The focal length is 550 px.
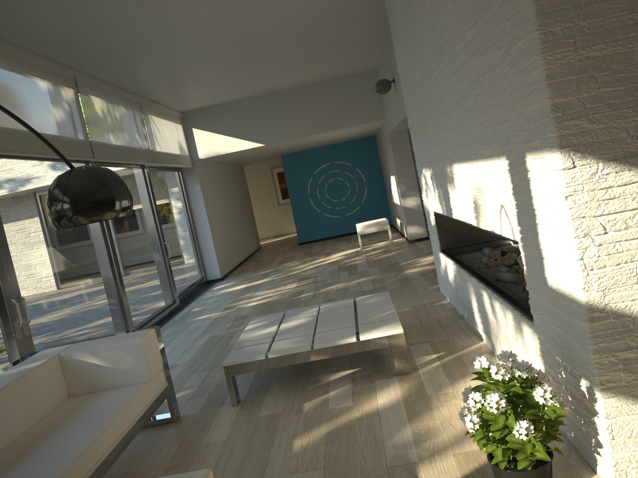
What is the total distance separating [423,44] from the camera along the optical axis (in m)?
3.94

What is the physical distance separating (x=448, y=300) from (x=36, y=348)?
3586mm

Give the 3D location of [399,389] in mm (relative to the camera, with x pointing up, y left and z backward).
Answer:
(-976, -494, -3409)

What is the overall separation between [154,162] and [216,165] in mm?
3586

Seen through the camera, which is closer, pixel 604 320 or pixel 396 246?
pixel 604 320

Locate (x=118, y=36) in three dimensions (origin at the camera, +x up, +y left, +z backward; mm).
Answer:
(1808, 1851, -5105)

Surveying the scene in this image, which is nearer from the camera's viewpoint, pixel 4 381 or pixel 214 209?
pixel 4 381

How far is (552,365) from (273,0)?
13.1ft

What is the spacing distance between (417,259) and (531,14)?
6.12m

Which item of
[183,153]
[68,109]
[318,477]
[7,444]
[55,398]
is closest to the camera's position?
[318,477]

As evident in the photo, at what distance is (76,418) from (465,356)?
7.96 feet

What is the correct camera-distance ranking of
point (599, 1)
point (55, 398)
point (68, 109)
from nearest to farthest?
point (599, 1), point (55, 398), point (68, 109)

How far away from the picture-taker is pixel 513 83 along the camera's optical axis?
2.23 meters

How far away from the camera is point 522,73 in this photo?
2.11 meters

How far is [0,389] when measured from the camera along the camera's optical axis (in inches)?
111

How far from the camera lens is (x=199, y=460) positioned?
9.90 ft

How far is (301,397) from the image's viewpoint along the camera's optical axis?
362cm

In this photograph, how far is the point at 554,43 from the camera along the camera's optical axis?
190 centimetres

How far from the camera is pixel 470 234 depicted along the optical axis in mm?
5181

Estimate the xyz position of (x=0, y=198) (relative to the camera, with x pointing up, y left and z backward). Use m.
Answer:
(0.26, 2.48, -4.30)

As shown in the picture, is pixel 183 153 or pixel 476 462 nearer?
pixel 476 462

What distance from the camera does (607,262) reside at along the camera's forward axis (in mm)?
1964

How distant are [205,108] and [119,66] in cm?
360
